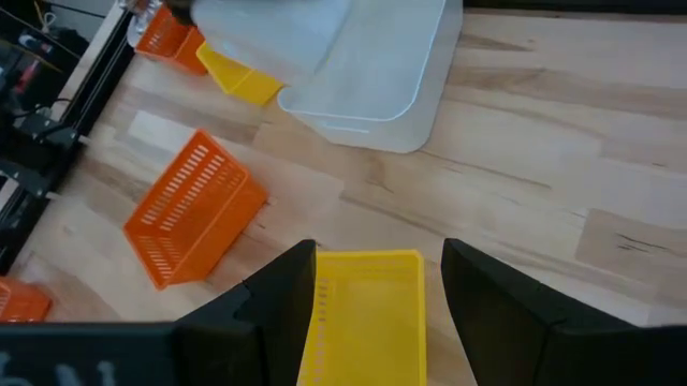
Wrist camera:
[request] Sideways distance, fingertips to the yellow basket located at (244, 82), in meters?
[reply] left by 0.132 meters
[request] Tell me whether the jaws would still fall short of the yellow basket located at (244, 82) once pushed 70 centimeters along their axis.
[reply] no
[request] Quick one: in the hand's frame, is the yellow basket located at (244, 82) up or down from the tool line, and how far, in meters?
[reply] up by 0.038 meters
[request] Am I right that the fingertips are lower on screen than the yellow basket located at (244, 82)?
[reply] yes
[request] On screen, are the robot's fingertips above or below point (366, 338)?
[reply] above
